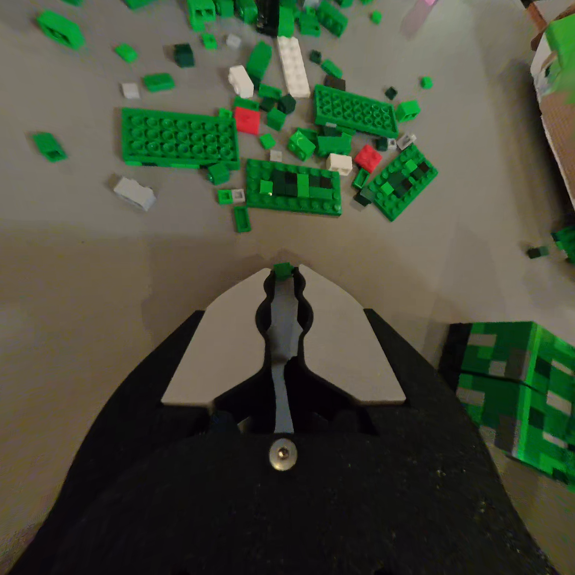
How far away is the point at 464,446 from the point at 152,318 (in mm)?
136

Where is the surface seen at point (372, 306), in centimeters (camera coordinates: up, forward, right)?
(-1.3, 16.1, 5.6)

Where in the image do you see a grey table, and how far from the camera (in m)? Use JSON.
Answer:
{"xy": [404, 249], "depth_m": 0.175}

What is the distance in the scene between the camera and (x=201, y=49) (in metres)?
0.165

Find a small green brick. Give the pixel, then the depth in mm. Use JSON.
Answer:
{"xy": [282, 270], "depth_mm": 146}

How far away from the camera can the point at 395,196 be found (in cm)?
17.6

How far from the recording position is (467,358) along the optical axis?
14.7 centimetres

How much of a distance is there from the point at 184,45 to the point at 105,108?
65 millimetres

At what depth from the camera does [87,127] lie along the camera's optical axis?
13.9 cm

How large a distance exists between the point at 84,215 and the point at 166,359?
0.360ft

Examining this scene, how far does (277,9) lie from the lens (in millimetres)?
182

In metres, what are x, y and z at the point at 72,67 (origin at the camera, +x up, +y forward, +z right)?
(0.130, 0.142, -0.127)

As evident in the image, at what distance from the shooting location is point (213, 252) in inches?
5.63

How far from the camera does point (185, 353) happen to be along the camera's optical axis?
7.7 cm

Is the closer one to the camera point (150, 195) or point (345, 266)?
point (150, 195)

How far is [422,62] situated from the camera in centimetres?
21.5

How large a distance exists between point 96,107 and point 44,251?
0.090 metres

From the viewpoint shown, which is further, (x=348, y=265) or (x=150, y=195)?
(x=348, y=265)

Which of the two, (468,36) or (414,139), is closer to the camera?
(414,139)
